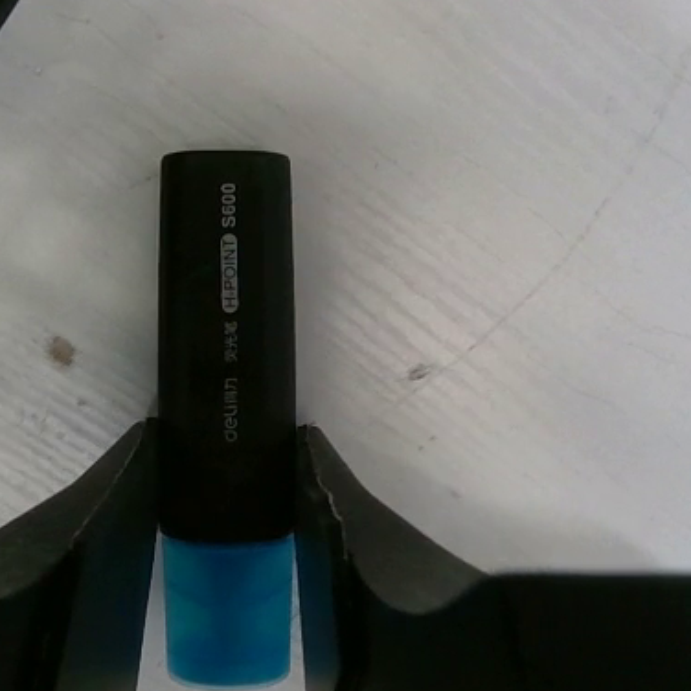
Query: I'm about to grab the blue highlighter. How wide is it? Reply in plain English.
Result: The blue highlighter: about 26 millimetres.
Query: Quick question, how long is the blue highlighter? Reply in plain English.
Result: Looks like 102 millimetres.
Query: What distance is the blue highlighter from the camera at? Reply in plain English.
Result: 130 millimetres, roughly.
